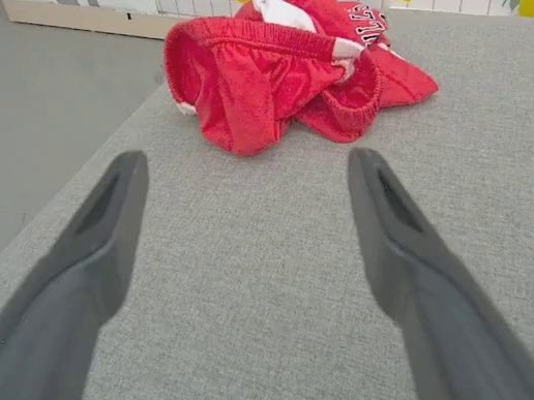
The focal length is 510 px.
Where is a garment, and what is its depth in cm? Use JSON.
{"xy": [278, 64], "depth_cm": 34.0}
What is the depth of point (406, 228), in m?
0.08
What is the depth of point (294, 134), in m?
0.36
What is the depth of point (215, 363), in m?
0.24
